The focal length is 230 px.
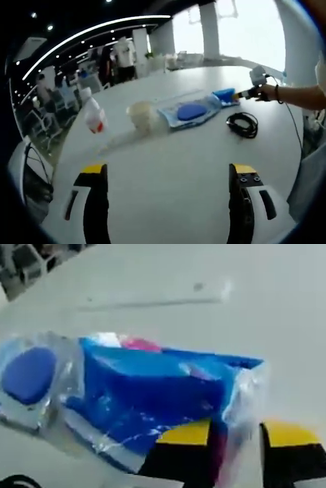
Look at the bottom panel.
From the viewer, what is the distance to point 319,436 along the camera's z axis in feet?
0.349

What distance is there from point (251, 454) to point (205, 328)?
0.133 metres

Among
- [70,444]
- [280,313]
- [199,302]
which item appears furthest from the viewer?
[199,302]

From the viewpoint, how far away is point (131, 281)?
0.386 m

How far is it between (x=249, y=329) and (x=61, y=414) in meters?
0.177

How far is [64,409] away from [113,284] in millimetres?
294

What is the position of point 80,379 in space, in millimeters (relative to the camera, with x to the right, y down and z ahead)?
(-64, 12, 171)

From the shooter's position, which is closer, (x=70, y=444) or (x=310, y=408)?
(x=310, y=408)

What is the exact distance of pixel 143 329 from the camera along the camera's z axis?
0.830 ft

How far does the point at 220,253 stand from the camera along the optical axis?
37.3 centimetres

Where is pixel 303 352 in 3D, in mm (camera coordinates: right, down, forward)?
(106, -8, 153)

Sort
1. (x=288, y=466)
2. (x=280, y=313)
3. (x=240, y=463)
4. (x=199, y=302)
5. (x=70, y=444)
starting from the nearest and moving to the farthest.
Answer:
(x=288, y=466) < (x=240, y=463) < (x=70, y=444) < (x=280, y=313) < (x=199, y=302)

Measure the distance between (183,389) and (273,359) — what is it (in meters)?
0.085

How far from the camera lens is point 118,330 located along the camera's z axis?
0.268m

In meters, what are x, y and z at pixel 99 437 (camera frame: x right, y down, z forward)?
(-0.046, 0.050, 0.153)

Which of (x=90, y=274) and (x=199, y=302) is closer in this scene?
(x=199, y=302)

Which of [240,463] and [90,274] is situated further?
[90,274]

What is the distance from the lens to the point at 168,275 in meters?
0.357

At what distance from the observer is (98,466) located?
146 mm

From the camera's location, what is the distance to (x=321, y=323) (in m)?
0.167

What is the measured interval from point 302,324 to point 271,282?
0.317ft

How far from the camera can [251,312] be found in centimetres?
21.3

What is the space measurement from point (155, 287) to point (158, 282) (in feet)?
0.066
